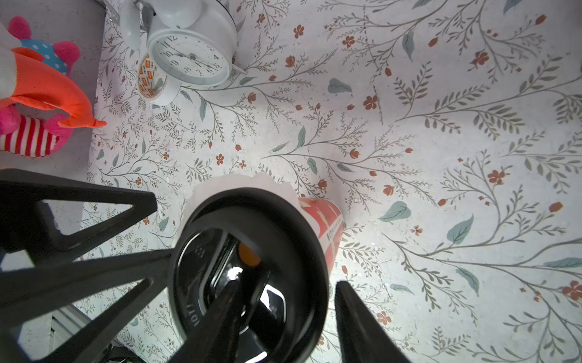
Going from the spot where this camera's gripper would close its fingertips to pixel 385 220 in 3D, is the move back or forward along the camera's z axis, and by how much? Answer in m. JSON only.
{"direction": "forward", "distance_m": 0.143}

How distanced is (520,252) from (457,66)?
183mm

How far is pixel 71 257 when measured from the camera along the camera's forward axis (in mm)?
133

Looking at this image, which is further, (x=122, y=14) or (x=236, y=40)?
(x=236, y=40)

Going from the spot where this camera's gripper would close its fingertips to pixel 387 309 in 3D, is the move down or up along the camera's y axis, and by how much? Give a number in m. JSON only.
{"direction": "down", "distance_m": 0.092}

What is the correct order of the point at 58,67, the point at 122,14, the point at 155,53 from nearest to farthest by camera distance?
the point at 122,14, the point at 155,53, the point at 58,67

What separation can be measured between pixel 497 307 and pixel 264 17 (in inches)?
17.25

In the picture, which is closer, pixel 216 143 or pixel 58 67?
pixel 216 143

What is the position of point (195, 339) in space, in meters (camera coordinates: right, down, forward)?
(-0.029, 0.047, 0.063)

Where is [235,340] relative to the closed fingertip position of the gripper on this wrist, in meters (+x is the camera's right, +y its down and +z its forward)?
(-0.023, 0.014, -0.009)

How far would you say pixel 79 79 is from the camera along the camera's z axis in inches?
19.07

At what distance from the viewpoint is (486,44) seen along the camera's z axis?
0.683ft

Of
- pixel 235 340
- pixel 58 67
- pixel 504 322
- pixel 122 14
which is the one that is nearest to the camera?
pixel 235 340

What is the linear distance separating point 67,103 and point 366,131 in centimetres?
52.5

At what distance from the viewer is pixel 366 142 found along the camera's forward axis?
0.249 meters

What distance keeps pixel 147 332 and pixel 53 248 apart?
1.237 feet

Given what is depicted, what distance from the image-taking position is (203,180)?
348 mm

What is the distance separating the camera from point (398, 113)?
23.7 cm

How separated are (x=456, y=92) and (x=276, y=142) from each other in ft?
0.709

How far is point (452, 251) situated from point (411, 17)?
248 mm

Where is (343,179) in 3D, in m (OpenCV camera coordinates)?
(0.070, 0.002, 0.259)

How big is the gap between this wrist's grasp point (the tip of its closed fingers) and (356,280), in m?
0.186

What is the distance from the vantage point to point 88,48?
49.7cm

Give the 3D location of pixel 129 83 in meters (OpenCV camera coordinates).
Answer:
(-0.343, -0.190, 0.436)

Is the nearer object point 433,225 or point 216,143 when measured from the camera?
point 433,225

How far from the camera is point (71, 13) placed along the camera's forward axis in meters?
0.473

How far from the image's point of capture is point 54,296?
0.066 m
